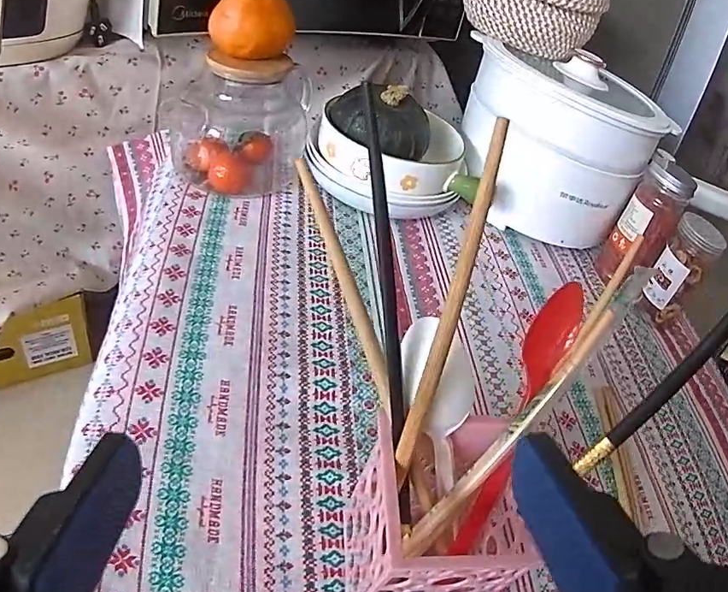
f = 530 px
Q1. Where along the depth axis is the surface at (479, 310), counting from the camera? I need it in centimeters.
A1. ~45.5 cm.

Q2. Give the 3D distance separating the surface at (261, 277) and the surface at (287, 506). I need it in centimeters.
A2. ~19.3 cm.

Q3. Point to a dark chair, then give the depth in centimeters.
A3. This photo doesn't show any dark chair.

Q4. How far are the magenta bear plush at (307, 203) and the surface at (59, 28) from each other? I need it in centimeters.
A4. I can't tell, because I don't see any magenta bear plush.

Q5. Point to a jar.
A5. (237, 139)

